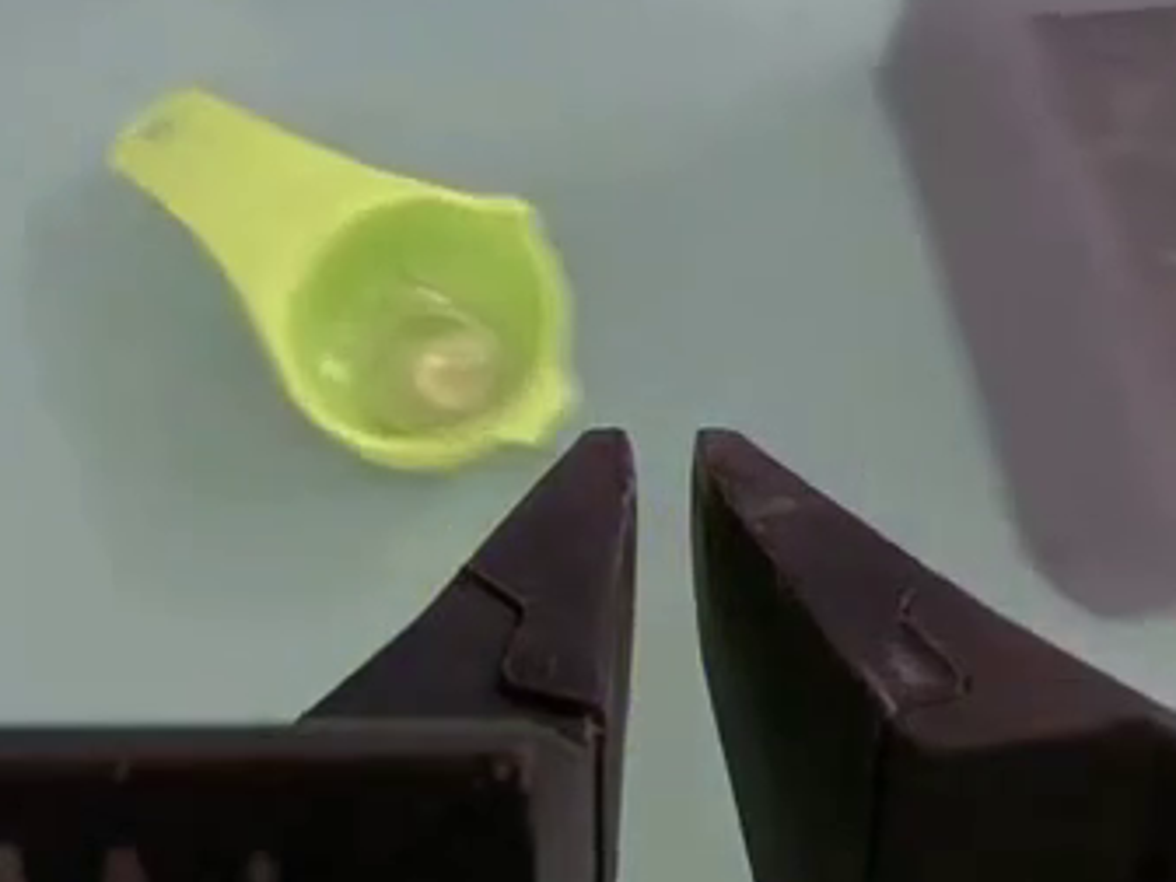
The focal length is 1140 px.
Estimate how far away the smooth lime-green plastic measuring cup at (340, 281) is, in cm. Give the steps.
Physical size ≈ 6.2 cm
Edges: (298, 406), (378, 171)
Size in pixels = √((378 − 298)² + (406 − 171)²) = 248 px
Distance from the camera = focal length × physical size ÷ size in pixels = 1140 × 6.2 ÷ 248 = 28.5 cm
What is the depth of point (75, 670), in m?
0.262
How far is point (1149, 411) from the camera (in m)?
0.221
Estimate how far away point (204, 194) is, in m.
0.283
